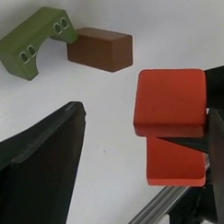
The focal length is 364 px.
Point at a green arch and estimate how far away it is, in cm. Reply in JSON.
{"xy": [33, 42], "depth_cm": 28.5}
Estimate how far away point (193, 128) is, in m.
0.148
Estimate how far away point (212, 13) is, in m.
0.585
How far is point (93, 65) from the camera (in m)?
0.336
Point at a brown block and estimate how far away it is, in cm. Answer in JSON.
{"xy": [101, 49], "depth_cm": 32.4}
